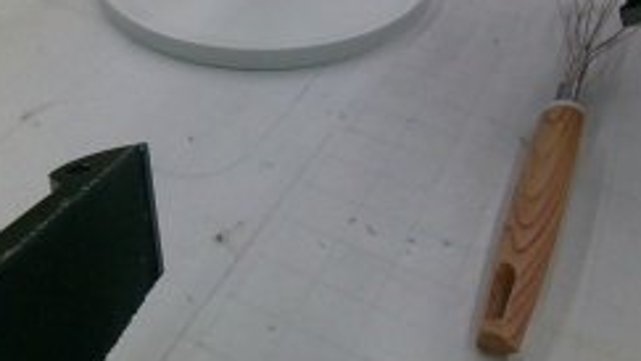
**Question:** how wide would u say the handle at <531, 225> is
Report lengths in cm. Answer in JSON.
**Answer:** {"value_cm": 2}

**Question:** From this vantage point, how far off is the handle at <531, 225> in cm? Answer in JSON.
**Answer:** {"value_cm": 22}

